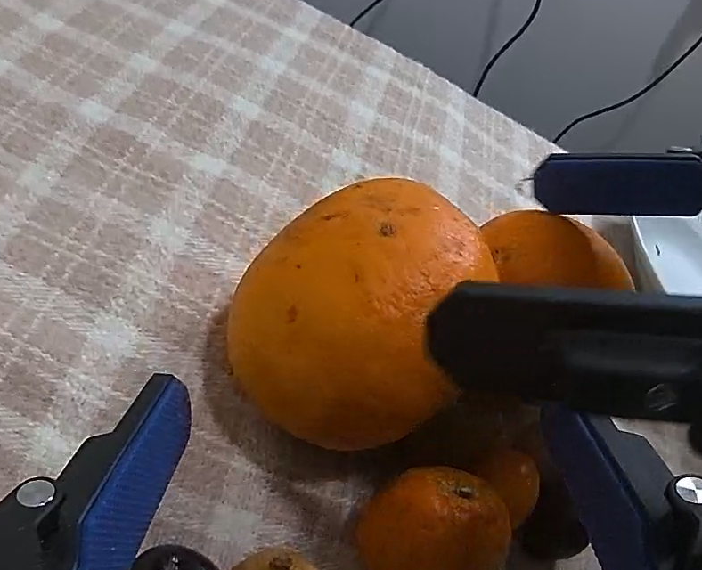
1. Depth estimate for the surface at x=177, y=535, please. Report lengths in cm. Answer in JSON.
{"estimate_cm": 11.8}
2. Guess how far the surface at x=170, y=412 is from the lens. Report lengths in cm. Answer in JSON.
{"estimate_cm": 10.8}
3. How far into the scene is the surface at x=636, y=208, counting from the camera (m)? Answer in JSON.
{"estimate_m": 0.146}
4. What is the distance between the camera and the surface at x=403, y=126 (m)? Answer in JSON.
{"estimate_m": 0.256}
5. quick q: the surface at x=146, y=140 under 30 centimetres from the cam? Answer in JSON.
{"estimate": true}
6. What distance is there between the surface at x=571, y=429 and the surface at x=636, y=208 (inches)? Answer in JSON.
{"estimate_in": 3.2}
